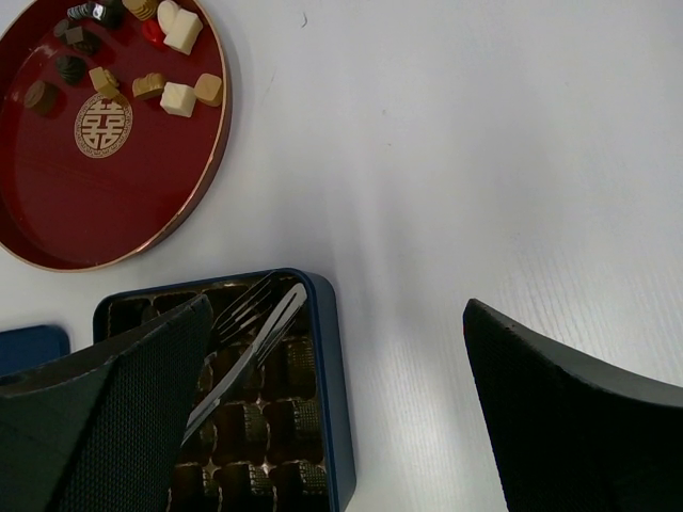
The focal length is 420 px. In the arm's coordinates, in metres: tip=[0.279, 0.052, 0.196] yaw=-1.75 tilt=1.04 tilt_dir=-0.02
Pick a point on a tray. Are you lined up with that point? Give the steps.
Tray: pixel (273, 450)
Going straight down, the gripper lands at: (403, 312)
Error right in the picture ≈ -0.088 m
Error up in the picture ≈ -0.097 m
Picture right, in the arm's axes = (cos(yaw), sin(yaw)) = (cos(-1.75), sin(-1.75)) = (-0.178, -0.984)
Picture up, in the arm's axes = (-sin(yaw), cos(yaw)) = (0.984, -0.178)
Move = error right × picture right + error up × picture up = -0.088 × (-0.178, -0.984) + (-0.097) × (0.984, -0.178) = (-0.080, 0.104) m
Goal = tip + move = (0.279, 0.052) + (-0.080, 0.104) = (0.199, 0.156) m
Length of the move = √((-0.080)² + 0.104²) = 0.131 m
Lined up (within 0.02 m)? 0.131 ≥ 0.02, so no
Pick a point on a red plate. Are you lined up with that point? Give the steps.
Red plate: pixel (91, 196)
Going straight down, the gripper lands at: (403, 312)
Error right in the picture ≈ -0.303 m
Error up in the picture ≈ 0.112 m
Picture right, in the arm's axes = (cos(yaw), sin(yaw)) = (cos(-1.75), sin(-1.75)) = (-0.178, -0.984)
Picture up, in the arm's axes = (-sin(yaw), cos(yaw)) = (0.984, -0.178)
Move = error right × picture right + error up × picture up = -0.303 × (-0.178, -0.984) + 0.112 × (0.984, -0.178) = (0.164, 0.278) m
Goal = tip + move = (0.279, 0.052) + (0.164, 0.278) = (0.443, 0.330) m
Length of the move = √(0.164² + 0.278²) = 0.323 m
Lined up (within 0.02 m)? 0.323 ≥ 0.02, so no
